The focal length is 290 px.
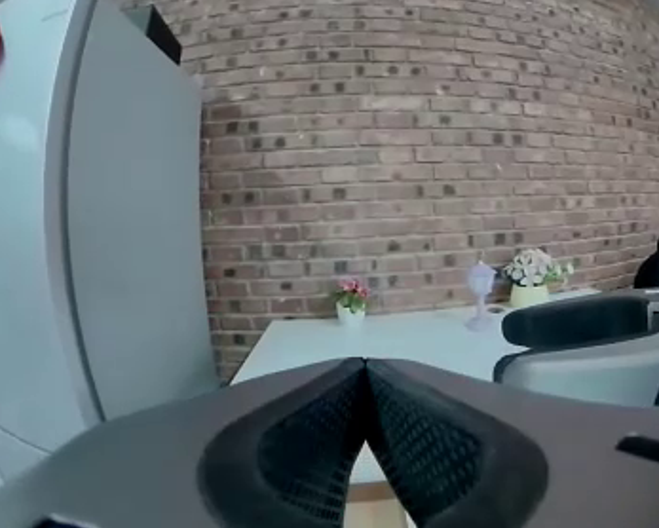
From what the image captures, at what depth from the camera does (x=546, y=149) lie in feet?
2.74

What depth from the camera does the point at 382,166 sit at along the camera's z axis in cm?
87.8

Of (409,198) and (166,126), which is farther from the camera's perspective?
(409,198)

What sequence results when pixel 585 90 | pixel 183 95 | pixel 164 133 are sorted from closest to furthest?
pixel 164 133 → pixel 183 95 → pixel 585 90

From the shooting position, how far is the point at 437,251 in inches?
36.18

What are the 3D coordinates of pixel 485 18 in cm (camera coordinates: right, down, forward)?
(57.6, -92.8, 75.2)

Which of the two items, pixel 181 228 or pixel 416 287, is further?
pixel 416 287

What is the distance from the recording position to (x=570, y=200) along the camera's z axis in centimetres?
86.3

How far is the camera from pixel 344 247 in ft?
3.05

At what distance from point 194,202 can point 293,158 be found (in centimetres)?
33.5

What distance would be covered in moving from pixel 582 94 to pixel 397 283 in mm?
1105

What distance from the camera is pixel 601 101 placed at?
0.78 meters

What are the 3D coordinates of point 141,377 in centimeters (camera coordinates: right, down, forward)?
(-40.1, 24.9, 56.8)

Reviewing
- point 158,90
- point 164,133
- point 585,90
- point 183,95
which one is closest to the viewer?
point 158,90

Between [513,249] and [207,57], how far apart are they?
1.30 meters

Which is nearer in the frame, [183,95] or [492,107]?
[183,95]

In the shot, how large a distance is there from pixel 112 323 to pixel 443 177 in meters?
0.96

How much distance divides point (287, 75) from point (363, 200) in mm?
499

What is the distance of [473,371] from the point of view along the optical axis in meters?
0.57

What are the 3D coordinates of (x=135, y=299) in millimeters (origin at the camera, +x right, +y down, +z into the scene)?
(-408, 83, 569)

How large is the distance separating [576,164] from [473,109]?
0.49m

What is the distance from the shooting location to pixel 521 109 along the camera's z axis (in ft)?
2.67

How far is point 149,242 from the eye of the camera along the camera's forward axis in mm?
619
